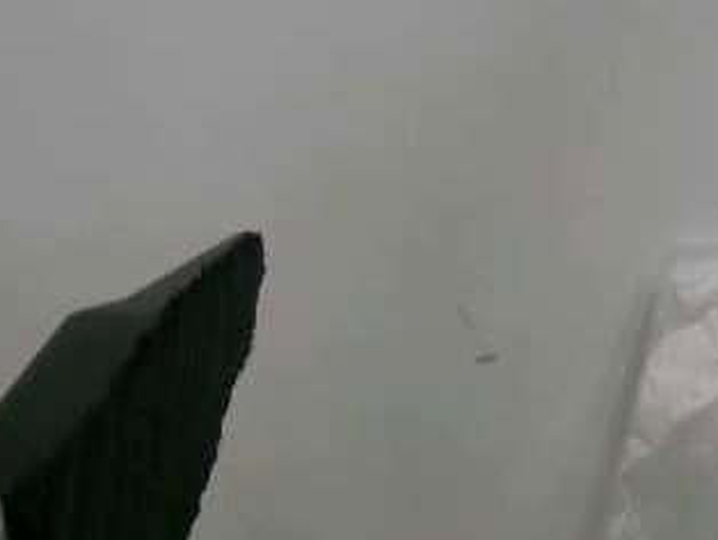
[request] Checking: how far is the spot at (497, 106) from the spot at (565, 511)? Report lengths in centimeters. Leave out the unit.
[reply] 17.7
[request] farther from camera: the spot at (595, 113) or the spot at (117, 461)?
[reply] spot at (595, 113)
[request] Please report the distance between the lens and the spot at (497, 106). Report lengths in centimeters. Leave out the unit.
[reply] 38.4
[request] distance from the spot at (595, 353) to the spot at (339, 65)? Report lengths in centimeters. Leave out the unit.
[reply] 18.1
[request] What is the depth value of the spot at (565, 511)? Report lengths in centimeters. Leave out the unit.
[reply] 41.3
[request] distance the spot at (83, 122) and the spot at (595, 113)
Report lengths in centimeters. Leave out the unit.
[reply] 26.2
